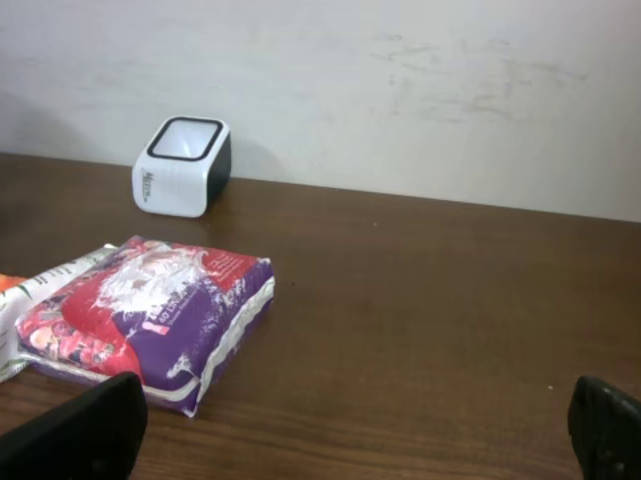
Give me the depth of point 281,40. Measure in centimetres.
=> 55.0
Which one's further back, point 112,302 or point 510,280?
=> point 510,280
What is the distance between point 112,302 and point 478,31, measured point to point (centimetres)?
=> 48.6
